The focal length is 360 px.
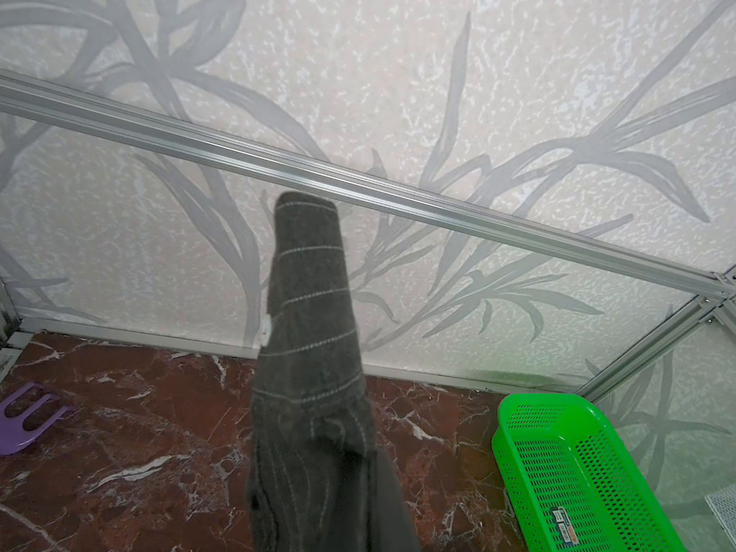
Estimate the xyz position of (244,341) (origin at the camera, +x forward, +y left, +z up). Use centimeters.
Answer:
(71.5, 23.9, -11.9)

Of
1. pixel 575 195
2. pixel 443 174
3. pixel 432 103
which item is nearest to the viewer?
pixel 432 103

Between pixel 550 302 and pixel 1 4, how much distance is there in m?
0.84

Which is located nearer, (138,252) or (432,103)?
(432,103)

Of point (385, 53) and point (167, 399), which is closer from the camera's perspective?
point (385, 53)

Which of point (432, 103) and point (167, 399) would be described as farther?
point (167, 399)

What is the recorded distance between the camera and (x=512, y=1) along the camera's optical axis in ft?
1.22

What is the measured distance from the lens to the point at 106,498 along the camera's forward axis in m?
0.50

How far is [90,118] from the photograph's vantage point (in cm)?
38.9

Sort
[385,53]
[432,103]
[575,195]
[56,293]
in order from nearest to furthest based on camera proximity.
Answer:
[385,53]
[432,103]
[575,195]
[56,293]

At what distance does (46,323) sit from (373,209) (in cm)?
59.5

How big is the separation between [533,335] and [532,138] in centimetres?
43.0

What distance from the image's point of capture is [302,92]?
41.9cm

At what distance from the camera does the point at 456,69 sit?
16.26 inches

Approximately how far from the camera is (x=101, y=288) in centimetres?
60.3

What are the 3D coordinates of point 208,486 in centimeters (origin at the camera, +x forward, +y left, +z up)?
(54.2, 23.3, -28.7)

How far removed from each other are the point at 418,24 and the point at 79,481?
0.68 m

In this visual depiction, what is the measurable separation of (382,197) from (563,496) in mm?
648

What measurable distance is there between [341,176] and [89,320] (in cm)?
53.0

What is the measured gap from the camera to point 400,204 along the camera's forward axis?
0.49m

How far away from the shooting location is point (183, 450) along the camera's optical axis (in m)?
0.56

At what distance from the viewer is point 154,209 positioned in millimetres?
512

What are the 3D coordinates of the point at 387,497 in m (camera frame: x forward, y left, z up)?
(0.076, -0.004, -0.042)
